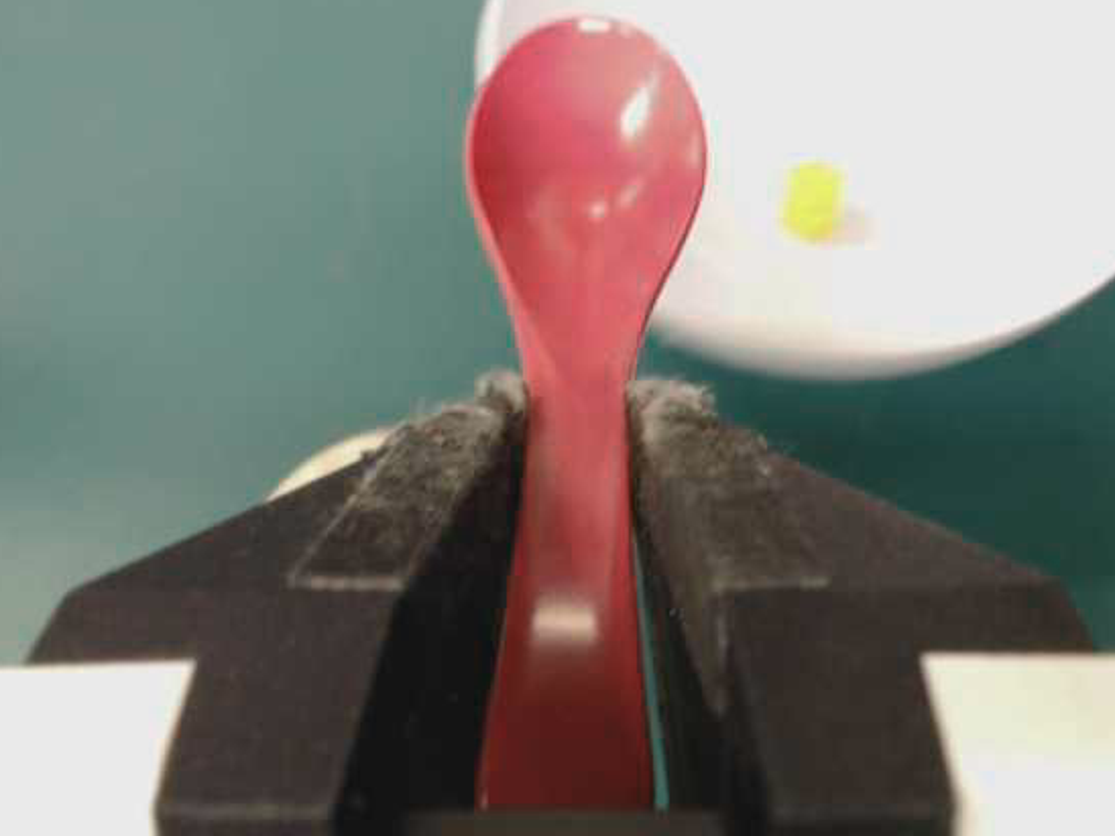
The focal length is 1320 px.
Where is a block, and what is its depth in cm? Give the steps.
Location: (816, 200)
Edges: (811, 161), (811, 241)
Apparent size = 241 - 161 = 80 px
True size ≈ 1.9 cm
Distance = focal length · true size / apparent size = 1320 · 1.9 / 80 = 31.4 cm
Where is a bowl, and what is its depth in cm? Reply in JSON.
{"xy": [971, 66], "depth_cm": 33.3}
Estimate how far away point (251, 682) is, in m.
0.08
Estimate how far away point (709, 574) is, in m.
0.09
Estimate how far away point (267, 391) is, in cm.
32.1
